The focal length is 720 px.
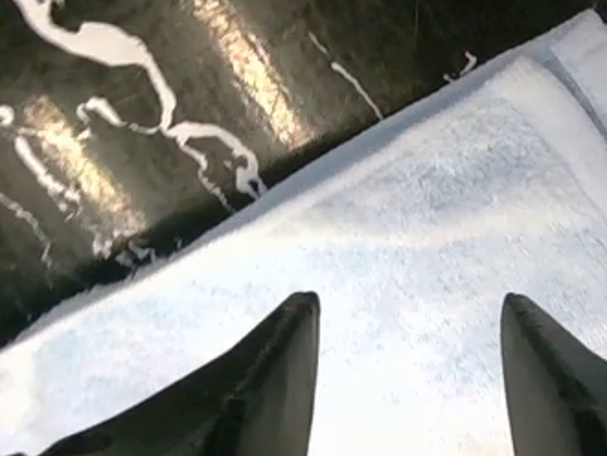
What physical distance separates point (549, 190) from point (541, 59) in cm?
3.7

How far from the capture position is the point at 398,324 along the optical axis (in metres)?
0.236

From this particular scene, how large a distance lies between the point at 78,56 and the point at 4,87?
0.027m

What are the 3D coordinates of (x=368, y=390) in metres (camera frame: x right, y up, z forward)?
(0.024, -0.058, 0.256)

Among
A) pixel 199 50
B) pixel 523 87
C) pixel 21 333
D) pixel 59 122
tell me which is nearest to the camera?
pixel 523 87

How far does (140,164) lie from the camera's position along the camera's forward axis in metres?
0.232

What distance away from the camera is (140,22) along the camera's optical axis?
208mm

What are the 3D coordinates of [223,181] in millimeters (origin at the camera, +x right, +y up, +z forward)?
(-24, 15, 229)

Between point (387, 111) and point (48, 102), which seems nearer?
point (387, 111)

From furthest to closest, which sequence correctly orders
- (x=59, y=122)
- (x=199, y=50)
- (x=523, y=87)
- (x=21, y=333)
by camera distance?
1. (x=21, y=333)
2. (x=59, y=122)
3. (x=199, y=50)
4. (x=523, y=87)

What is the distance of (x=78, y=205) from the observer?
244mm

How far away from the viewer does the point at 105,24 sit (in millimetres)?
211

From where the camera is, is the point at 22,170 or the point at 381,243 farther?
the point at 22,170

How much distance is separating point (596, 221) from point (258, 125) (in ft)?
0.339

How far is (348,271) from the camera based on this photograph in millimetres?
226

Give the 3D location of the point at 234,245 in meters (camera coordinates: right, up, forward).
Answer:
(-0.019, -0.005, 0.218)

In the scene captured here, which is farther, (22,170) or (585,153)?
(22,170)

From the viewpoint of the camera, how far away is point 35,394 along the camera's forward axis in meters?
0.279

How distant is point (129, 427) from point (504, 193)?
0.142m

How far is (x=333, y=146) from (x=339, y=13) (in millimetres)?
39

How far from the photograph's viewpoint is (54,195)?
244 millimetres

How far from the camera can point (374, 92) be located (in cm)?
20.4

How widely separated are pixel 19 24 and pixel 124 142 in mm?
43
